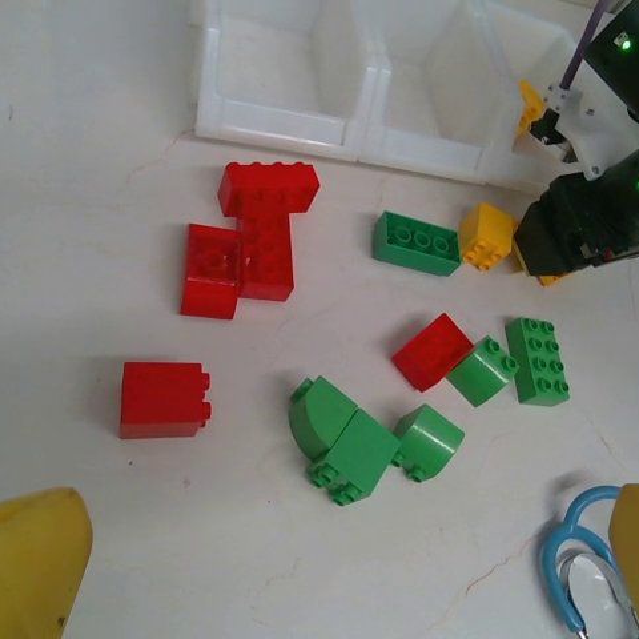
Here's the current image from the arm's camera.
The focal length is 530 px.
1. To crop this photo so the blue stethoscope @ x=586, y=559 stays in but the lone red lego @ x=163, y=397 is cut off, which side should I trim from, right or left? Format: JSON
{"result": "left"}
2. If a person looks straight into the lens, is the lone red lego @ x=163, y=397 on their left side relative to the blue stethoscope @ x=586, y=559? Format: JSON
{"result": "no"}
